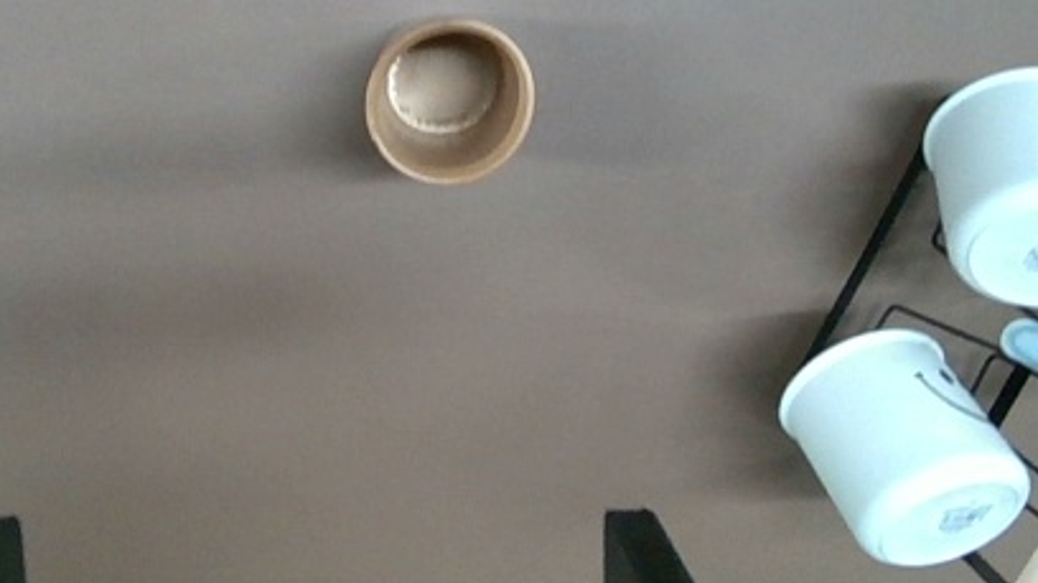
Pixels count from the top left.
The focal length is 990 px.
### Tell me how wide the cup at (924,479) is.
The cup at (924,479) measures 3.3 inches across.

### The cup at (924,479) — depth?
The camera is separated from the cup at (924,479) by 18.3 inches.

